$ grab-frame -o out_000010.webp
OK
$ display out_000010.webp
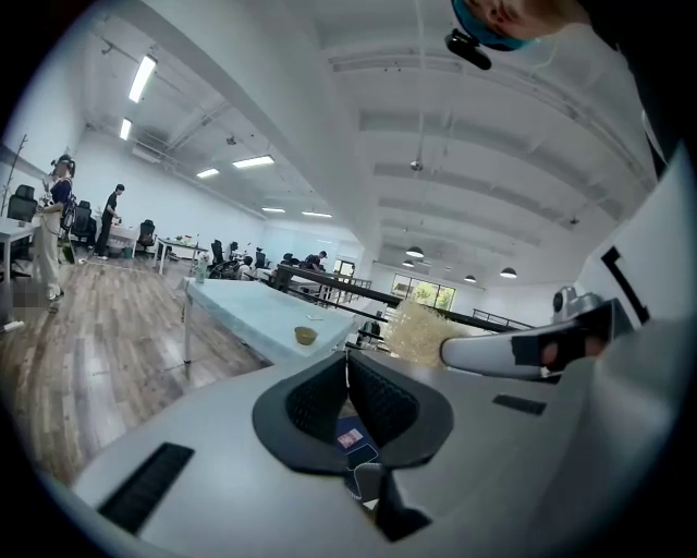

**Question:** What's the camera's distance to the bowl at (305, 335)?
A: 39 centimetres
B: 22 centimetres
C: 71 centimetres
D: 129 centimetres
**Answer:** C

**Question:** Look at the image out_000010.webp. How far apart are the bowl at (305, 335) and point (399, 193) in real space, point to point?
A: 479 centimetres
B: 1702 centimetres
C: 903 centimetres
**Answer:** A

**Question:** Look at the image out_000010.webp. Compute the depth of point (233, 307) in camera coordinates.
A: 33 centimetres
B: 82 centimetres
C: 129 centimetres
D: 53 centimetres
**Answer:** B

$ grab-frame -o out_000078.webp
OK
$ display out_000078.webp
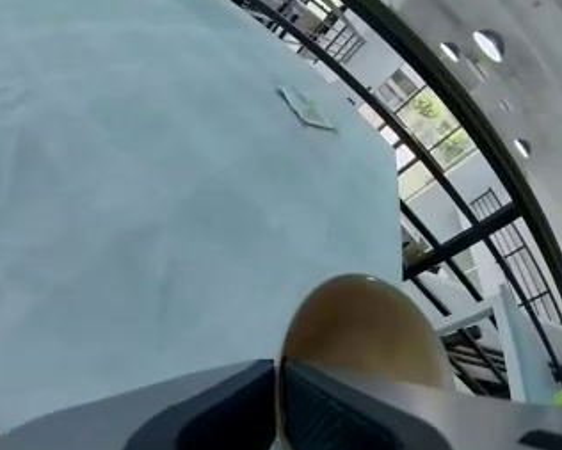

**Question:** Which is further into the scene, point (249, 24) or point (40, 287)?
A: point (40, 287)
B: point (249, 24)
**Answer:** B

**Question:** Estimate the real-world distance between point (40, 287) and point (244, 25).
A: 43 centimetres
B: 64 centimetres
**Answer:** B

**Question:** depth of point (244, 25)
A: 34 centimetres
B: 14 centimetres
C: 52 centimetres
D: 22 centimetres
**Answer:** C

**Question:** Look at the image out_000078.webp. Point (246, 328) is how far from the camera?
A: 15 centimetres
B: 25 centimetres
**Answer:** A

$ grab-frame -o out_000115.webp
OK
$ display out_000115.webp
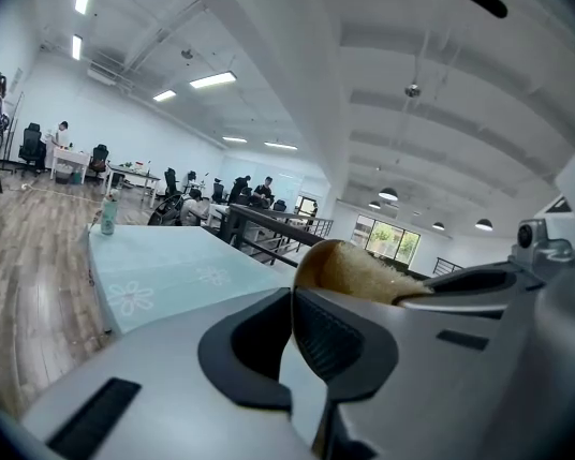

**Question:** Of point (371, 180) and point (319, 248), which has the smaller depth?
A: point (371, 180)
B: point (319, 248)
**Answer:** B

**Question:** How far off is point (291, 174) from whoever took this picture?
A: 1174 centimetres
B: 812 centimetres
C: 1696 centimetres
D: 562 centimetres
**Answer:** D

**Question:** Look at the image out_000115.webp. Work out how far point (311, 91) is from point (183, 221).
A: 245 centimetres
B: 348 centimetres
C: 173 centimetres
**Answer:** A

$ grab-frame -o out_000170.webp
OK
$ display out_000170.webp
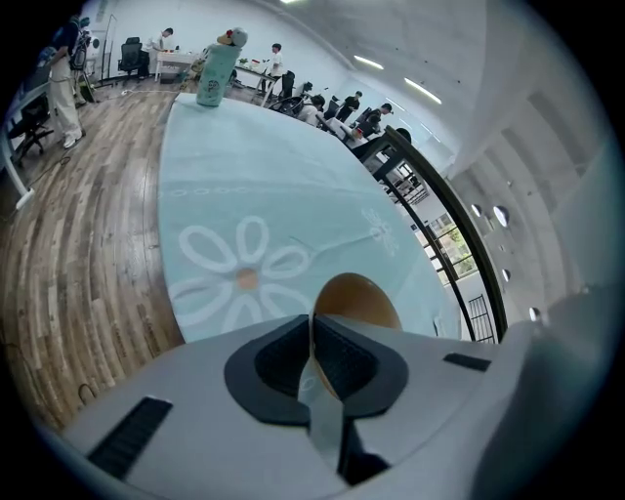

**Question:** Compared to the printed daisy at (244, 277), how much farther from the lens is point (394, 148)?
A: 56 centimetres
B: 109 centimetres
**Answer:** A

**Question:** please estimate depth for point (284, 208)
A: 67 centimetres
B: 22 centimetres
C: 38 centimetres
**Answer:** B

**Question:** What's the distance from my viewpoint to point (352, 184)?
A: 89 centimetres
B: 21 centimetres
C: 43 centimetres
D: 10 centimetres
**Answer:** C

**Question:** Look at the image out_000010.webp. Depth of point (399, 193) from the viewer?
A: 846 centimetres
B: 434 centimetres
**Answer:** B

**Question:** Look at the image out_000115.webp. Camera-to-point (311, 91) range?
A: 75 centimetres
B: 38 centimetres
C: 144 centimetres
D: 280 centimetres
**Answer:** C

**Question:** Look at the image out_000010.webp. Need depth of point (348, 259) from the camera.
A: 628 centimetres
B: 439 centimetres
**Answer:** A

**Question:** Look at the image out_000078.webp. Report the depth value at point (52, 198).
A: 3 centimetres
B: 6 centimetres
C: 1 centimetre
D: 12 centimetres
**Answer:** D

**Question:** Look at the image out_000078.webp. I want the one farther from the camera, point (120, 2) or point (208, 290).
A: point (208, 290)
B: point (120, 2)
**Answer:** B

